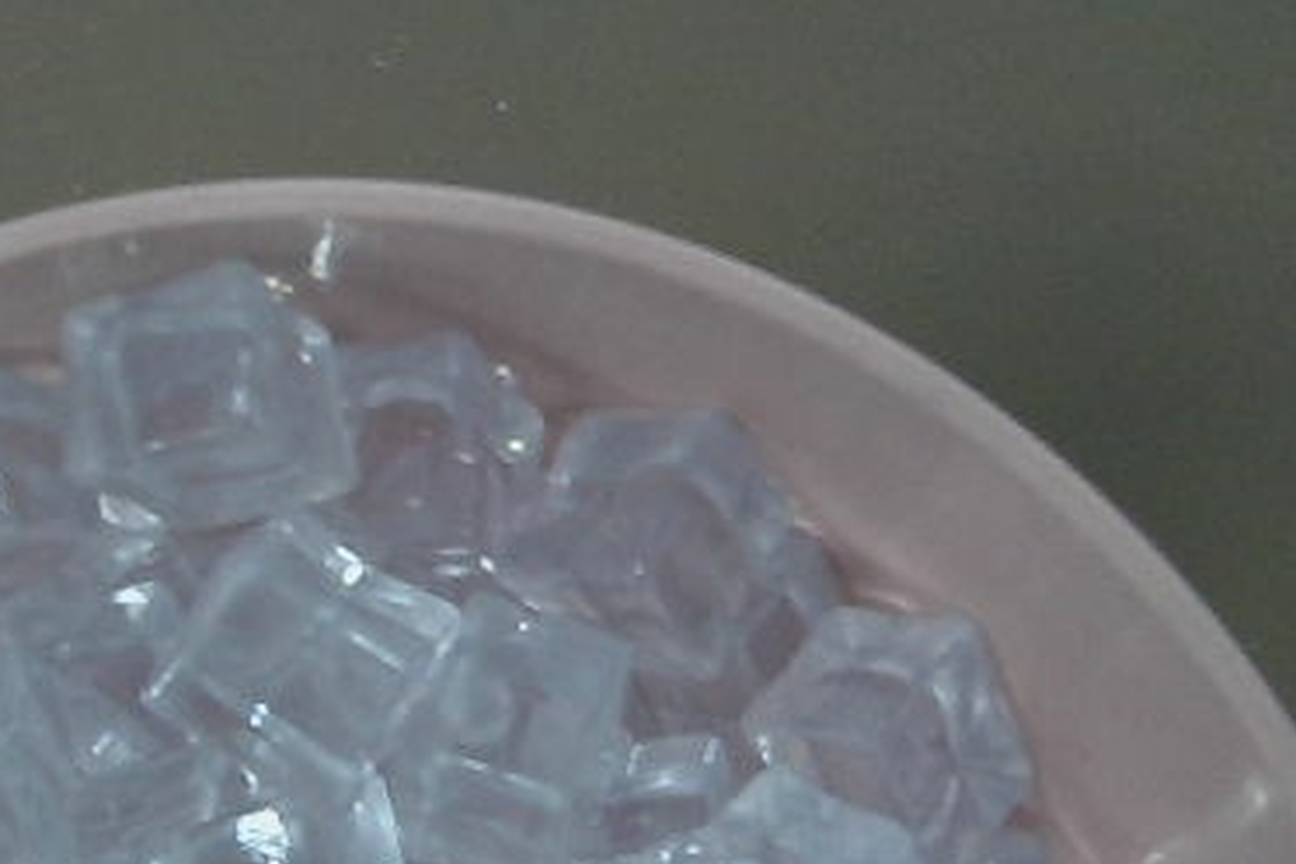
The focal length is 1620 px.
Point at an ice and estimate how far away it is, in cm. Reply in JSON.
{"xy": [203, 384], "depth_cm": 16.3}
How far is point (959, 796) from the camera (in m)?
0.175
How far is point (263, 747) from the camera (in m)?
0.171
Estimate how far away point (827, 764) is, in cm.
17.5
